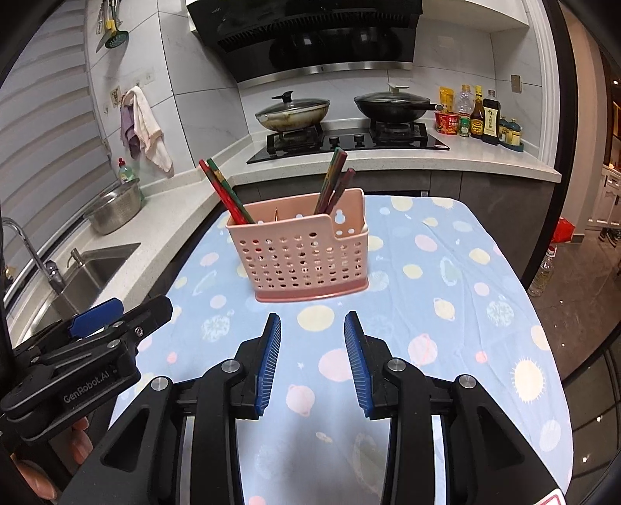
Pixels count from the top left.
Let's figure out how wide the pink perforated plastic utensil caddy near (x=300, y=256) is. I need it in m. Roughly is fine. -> 0.18 m
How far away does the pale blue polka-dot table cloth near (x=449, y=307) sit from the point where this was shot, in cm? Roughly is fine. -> 31 cm
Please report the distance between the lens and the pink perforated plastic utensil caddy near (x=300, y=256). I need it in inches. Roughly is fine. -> 13 in
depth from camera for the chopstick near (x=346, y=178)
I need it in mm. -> 238 mm
